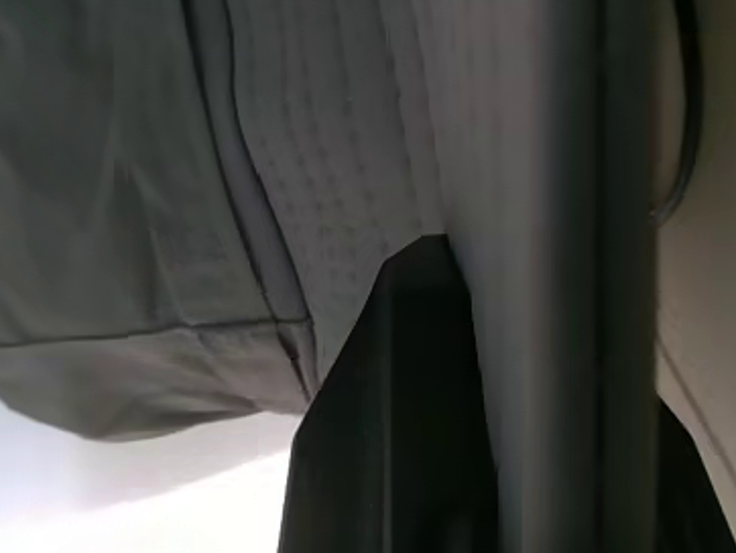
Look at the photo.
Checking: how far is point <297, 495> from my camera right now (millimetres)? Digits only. 65
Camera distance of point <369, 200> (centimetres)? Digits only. 12.3
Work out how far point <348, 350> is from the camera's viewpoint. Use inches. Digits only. 2.8
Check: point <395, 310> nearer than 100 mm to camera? yes
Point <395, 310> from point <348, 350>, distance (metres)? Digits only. 0.005
